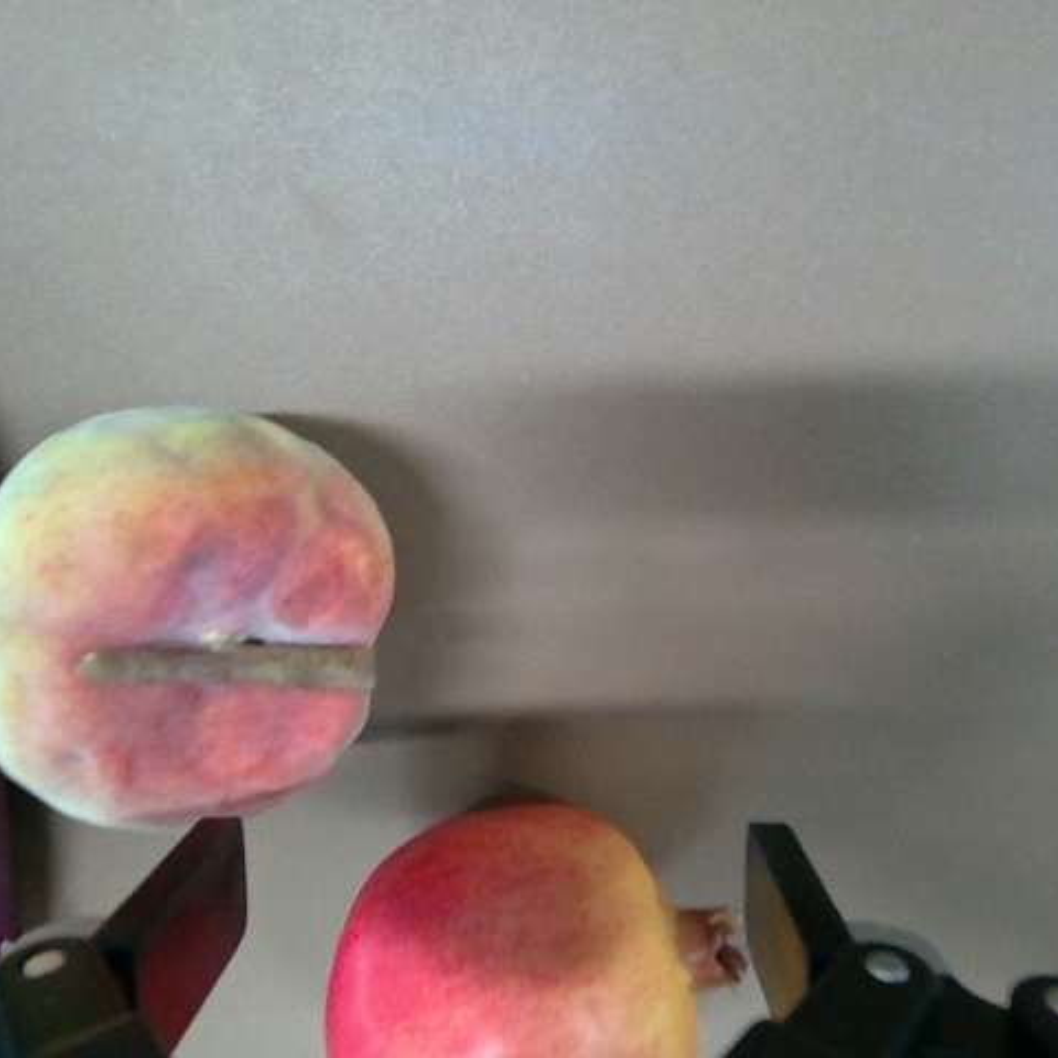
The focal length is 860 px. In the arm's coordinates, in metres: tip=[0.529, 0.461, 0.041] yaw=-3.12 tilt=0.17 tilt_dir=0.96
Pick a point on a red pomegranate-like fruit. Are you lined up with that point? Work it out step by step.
Red pomegranate-like fruit: at (514, 951)
Going straight down, the gripper lands at: (504, 842)
Gap right in the image ≈ 0.004 m
Gap up in the image ≈ -0.008 m
Image right, in the arm's axes = (cos(yaw), sin(yaw)) = (cos(-3.12), sin(-3.12)) = (-1.000, -0.022)
Image up, in the arm's axes = (-sin(yaw), cos(yaw)) = (0.022, -1.000)
Move = gap right · image right + gap up · image up = 0.004 · (-1.000, -0.022) + (-0.008) · (0.022, -1.000) = (-0.004, 0.008) m
Goal = tip + move = (0.529, 0.461) + (-0.004, 0.008) = (0.525, 0.469) m
Length of the move = √((-0.004)² + 0.008²) = 0.009 m
Lined up (within 0.02 m)? 0.009 < 0.02, so yes
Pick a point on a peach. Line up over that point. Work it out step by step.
Peach: at (177, 620)
Going straight down, the gripper lands at: (504, 842)
Gap right in the image ≈ -0.049 m
Gap up in the image ≈ 0.051 m
Image right, in the arm's axes = (cos(yaw), sin(yaw)) = (cos(-3.12), sin(-3.12)) = (-1.000, -0.022)
Image up, in the arm's axes = (-sin(yaw), cos(yaw)) = (0.022, -1.000)
Move = gap right · image right + gap up · image up = -0.049 · (-1.000, -0.022) + 0.051 · (0.022, -1.000) = (0.050, -0.050) m
Goal = tip + move = (0.529, 0.461) + (0.050, -0.050) = (0.579, 0.411) m
Length of the move = √(0.050² + (-0.050)²) = 0.071 m
Lined up before moving (within 0.02 m)? 0.071 ≥ 0.02, so no
